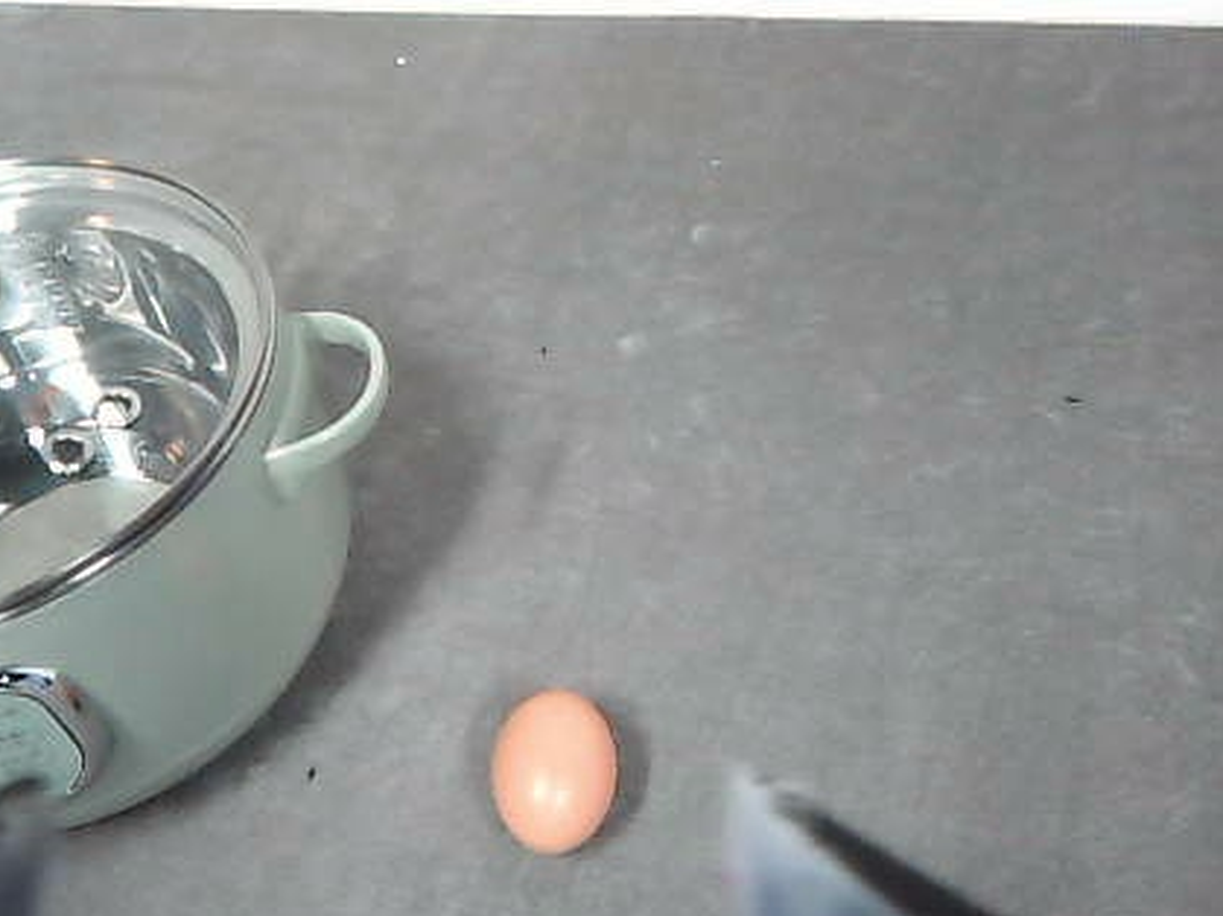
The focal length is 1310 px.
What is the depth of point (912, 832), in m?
0.441
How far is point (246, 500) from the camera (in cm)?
42.8
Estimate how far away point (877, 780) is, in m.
0.455
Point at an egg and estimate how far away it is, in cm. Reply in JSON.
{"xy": [558, 768], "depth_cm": 43.8}
